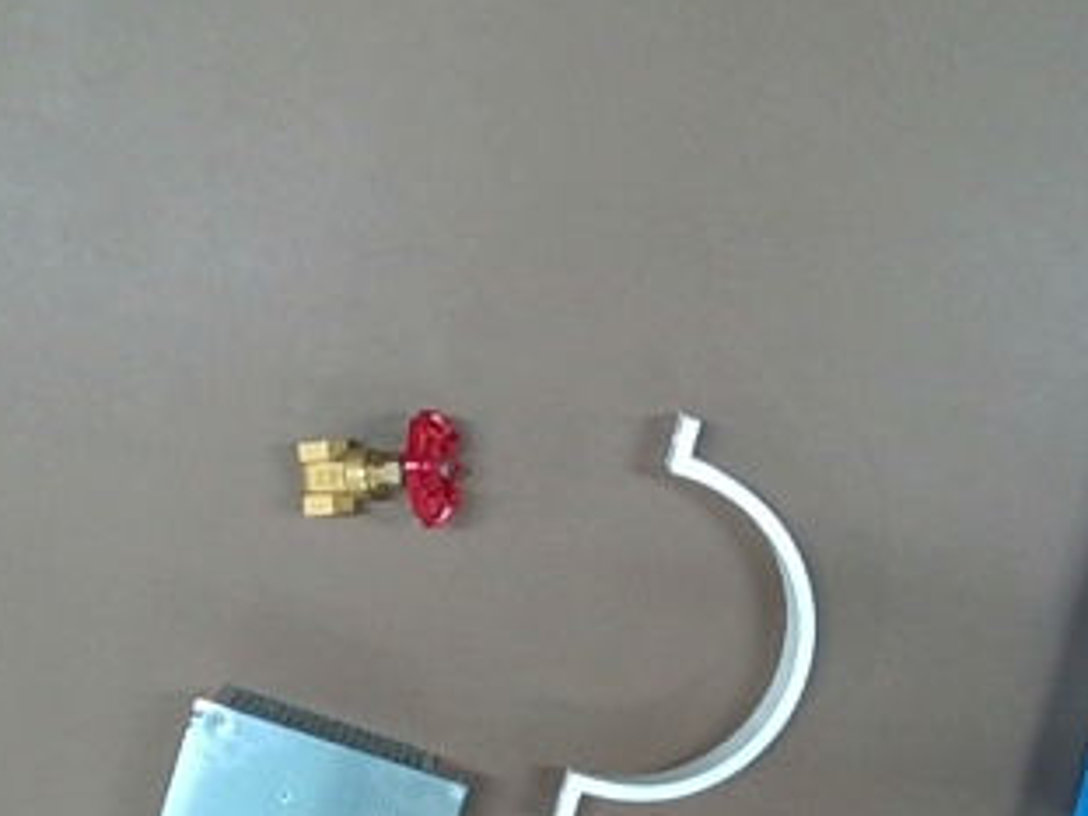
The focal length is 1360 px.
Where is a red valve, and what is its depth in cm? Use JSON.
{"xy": [435, 443], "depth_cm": 59.4}
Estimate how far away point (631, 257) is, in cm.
61.7
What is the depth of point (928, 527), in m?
0.635
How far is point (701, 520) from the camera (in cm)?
63.6
